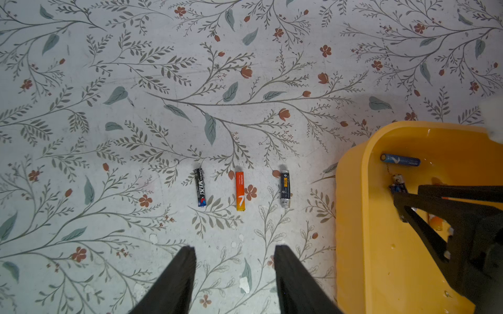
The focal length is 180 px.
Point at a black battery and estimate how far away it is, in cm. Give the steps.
Pixel: (199, 188)
Endpoints: (198, 168), (202, 206)
Apparent size = sqrt((202 - 198)^2 + (206 - 168)^2) = 38 px
Real size: about 4.2 cm
Depth = focal length * real size / apparent size = 180 * 4.2 / 38 = 19.9 cm
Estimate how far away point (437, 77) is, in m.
0.240
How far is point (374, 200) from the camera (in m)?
0.211
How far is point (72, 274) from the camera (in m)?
0.198
